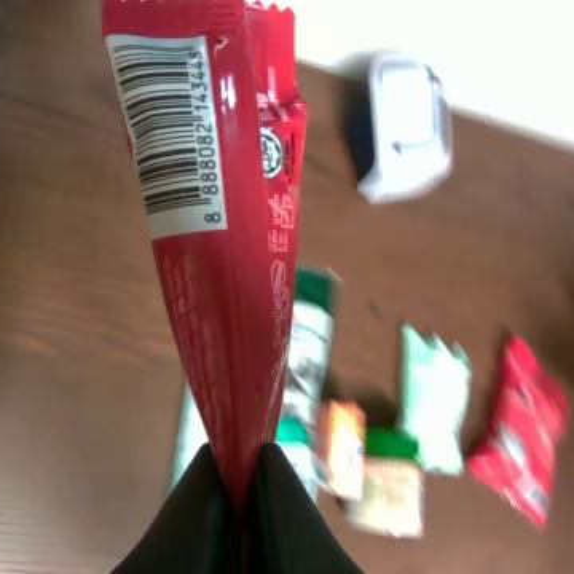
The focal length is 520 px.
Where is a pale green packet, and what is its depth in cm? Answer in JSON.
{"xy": [437, 365], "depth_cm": 53.9}
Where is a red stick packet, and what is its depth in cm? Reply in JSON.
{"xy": [177, 45], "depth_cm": 8.1}
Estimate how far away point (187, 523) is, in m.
0.065
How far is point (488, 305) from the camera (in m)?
0.613
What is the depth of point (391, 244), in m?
0.579
